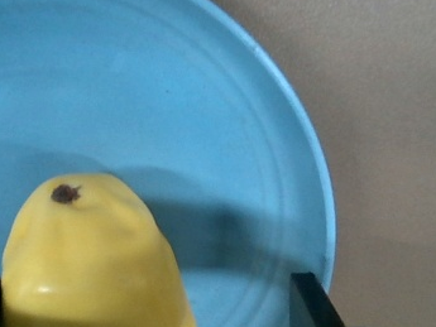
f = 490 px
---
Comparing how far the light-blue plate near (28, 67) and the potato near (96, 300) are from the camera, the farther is the light-blue plate.
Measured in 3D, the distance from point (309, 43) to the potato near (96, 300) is 4.1 inches.
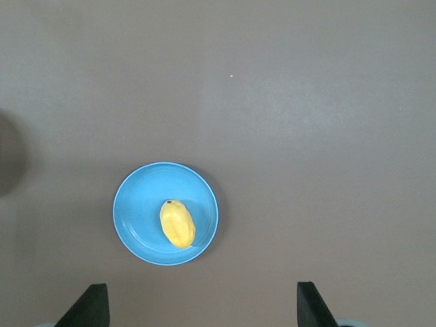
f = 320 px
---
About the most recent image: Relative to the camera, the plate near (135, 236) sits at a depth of 24.4 inches.
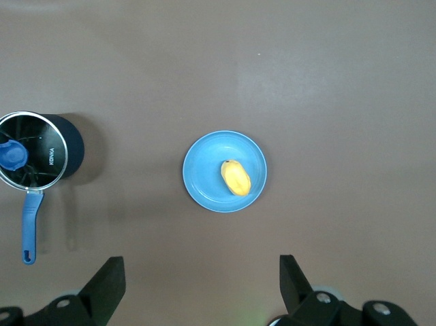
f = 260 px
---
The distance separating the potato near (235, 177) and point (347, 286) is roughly 17.1 inches.
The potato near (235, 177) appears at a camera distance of 23.3 inches.
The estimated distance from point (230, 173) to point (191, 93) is 8.4 inches.
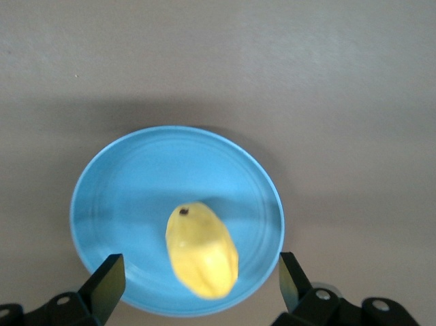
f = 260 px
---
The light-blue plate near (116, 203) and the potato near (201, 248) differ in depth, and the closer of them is the potato.
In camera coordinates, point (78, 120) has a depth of 9.5 inches.
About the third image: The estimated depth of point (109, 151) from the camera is 25.4 inches.
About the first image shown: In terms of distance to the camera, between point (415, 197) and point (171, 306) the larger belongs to point (415, 197).
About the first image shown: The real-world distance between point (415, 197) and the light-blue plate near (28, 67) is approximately 5.7 inches.
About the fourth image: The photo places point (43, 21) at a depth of 8.6 inches.
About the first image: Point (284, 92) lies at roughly 5.6 inches from the camera.
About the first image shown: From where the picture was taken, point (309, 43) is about 6.5 inches away.
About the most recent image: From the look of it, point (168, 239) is 8.7 inches from the camera.
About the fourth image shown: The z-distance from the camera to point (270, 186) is 8.9 inches.
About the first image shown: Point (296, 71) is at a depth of 6.6 inches.
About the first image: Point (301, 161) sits 6.2 inches from the camera.
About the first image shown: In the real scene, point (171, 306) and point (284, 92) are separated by 2.8 inches, point to point.
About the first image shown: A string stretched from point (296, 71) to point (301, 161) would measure 1.3 inches.
